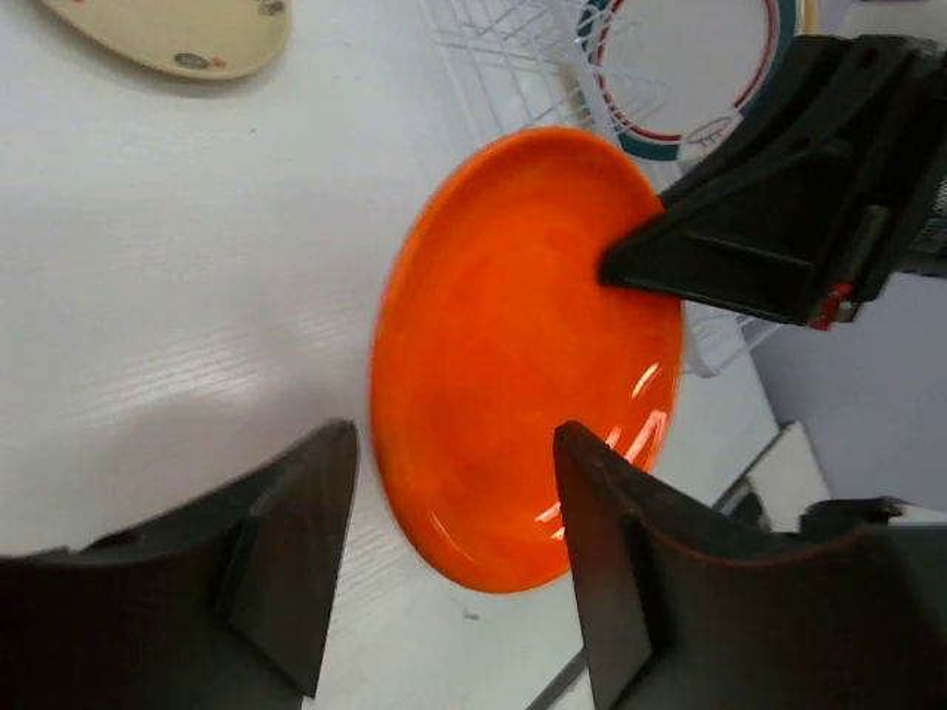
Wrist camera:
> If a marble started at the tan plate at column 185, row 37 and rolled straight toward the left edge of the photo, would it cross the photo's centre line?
no
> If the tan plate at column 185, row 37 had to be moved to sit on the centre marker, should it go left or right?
right
